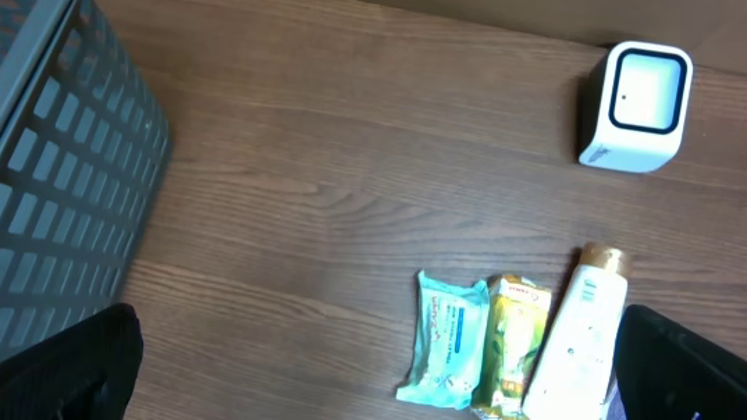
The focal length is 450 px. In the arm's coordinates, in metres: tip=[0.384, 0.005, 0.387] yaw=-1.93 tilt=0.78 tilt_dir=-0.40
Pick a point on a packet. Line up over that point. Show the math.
Packet: at (454, 306)
Where the gripper would land: (352, 324)
Offset right in the image: about 0.100 m
Offset up in the image: about 0.017 m
Image right, in the arm's axes = (cos(yaw), sin(yaw)) = (cos(-1.93), sin(-1.93)) = (-0.352, -0.936)
Image up, in the arm's axes = (-sin(yaw), cos(yaw)) = (0.936, -0.352)
Move = offset right * image right + offset up * image up = 0.100 * (-0.352, -0.936) + 0.017 * (0.936, -0.352) = (-0.019, -0.100) m
Goal = tip + move = (0.384, 0.005) + (-0.019, -0.100) = (0.365, -0.095) m
Distance to move = sqrt((-0.019)^2 + (-0.100)^2) = 0.102 m
Lined up already (within 0.02 m)? 0.102 >= 0.02, so no
